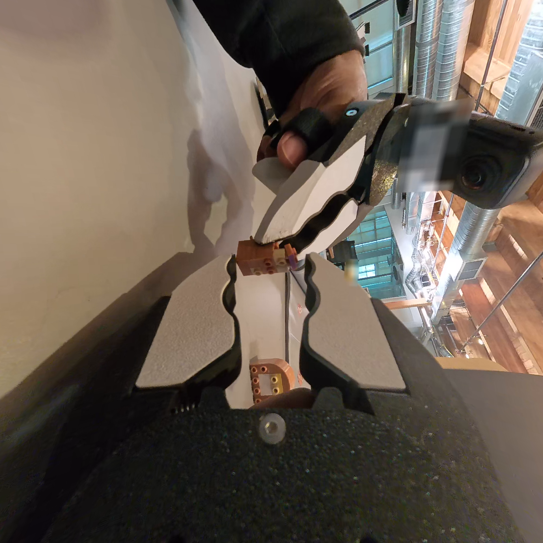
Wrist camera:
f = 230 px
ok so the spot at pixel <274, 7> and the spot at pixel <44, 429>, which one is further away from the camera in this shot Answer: The spot at pixel <274, 7>.
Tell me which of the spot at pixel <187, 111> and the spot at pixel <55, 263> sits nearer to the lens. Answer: The spot at pixel <55, 263>.
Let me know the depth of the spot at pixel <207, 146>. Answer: About 19.2 cm.
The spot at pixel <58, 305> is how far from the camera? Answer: About 7.8 cm.
